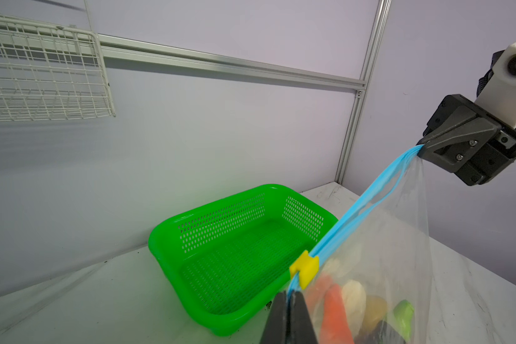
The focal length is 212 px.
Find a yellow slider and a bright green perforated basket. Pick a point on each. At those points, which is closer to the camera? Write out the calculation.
Yellow slider: at (305, 268), depth ≈ 10.1 cm
Bright green perforated basket: at (234, 257), depth ≈ 50.5 cm
Depths: 10.1 < 50.5
Closer to the camera: yellow slider
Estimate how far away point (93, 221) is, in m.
0.438
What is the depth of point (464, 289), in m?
0.530
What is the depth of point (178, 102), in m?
0.452
